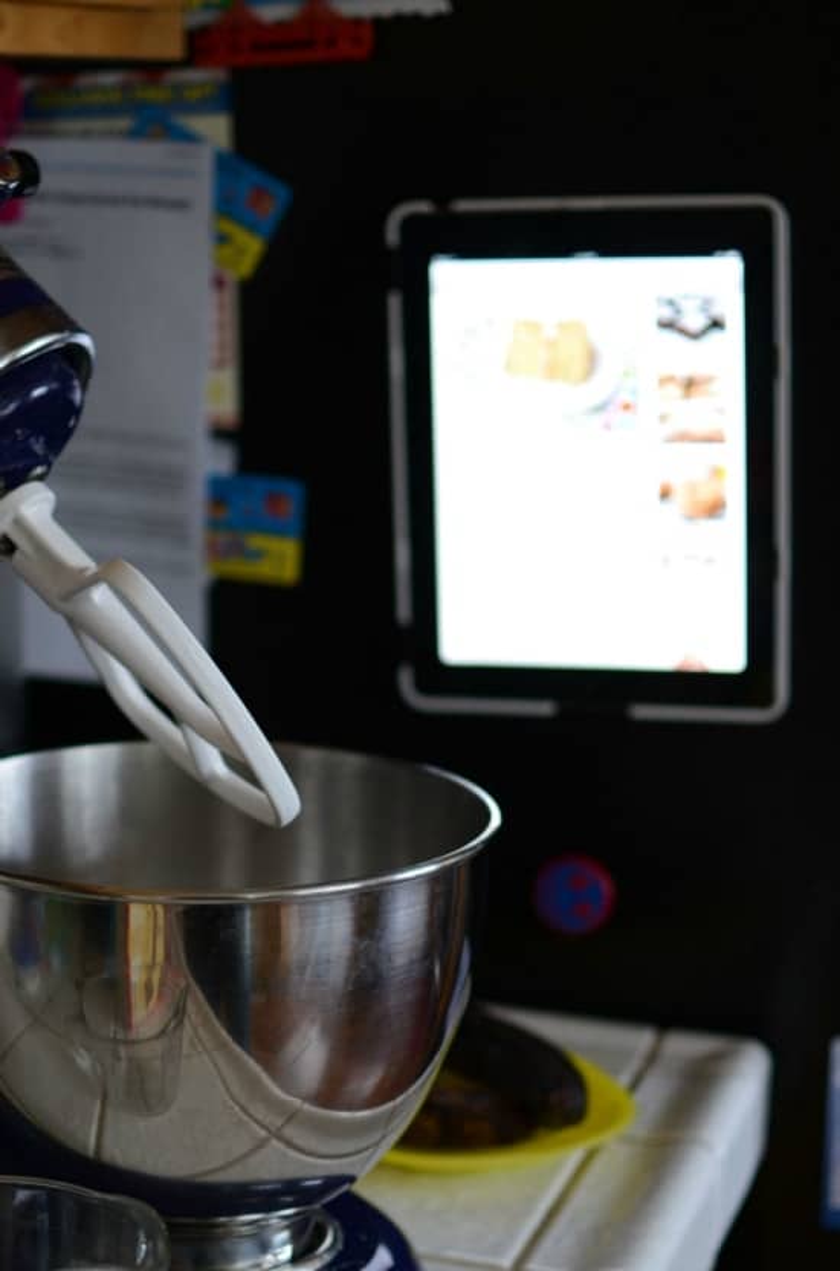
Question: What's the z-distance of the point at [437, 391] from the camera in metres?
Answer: about 1.43 m

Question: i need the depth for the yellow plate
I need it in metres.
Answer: about 1.28 m

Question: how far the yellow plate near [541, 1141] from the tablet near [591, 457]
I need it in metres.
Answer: about 0.34 m

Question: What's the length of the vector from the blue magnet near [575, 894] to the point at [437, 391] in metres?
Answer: about 0.26 m

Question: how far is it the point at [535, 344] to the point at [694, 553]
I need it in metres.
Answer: about 0.13 m

